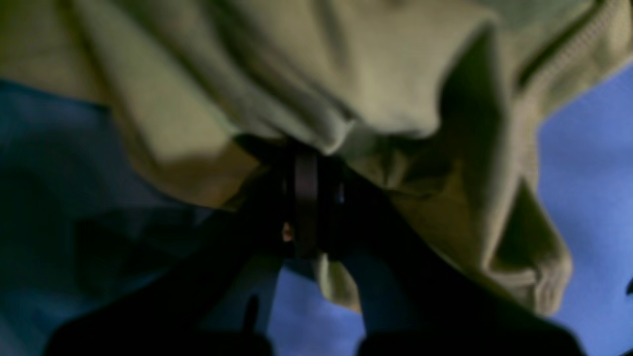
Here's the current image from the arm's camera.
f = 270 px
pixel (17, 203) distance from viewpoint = 3.9 inches
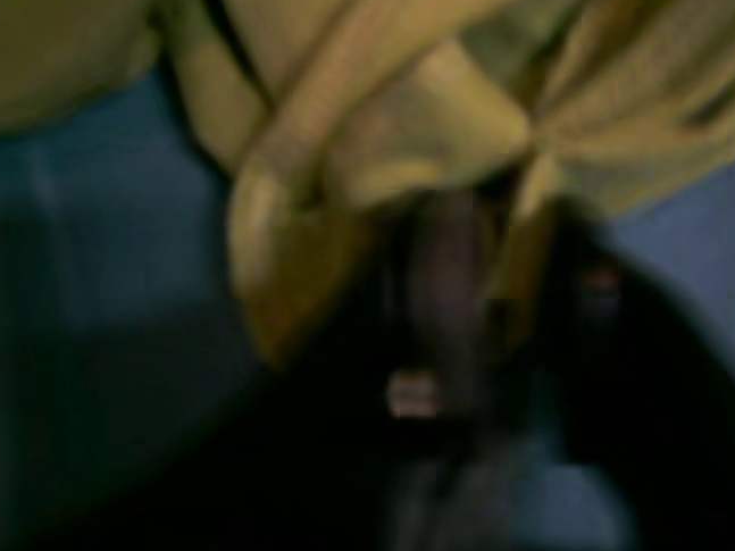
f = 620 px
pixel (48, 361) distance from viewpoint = 6.0 inches
